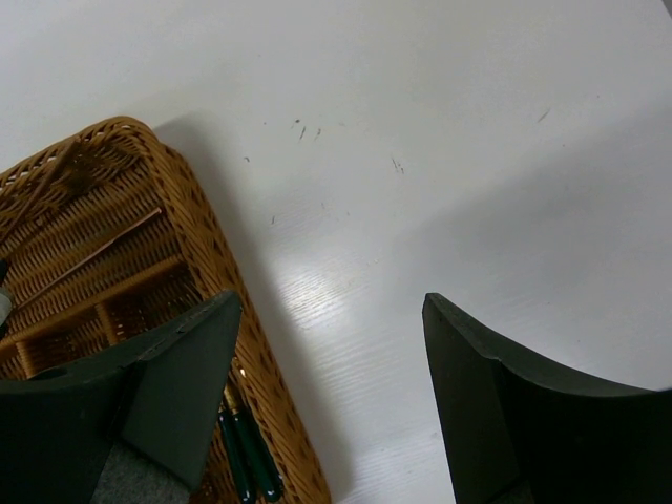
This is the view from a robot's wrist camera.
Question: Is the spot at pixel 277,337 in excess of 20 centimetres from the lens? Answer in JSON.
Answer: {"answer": true}

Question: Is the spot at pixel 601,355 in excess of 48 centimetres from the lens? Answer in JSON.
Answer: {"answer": false}

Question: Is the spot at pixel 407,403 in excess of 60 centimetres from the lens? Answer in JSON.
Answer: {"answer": false}

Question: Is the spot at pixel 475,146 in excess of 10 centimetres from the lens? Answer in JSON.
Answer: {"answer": true}

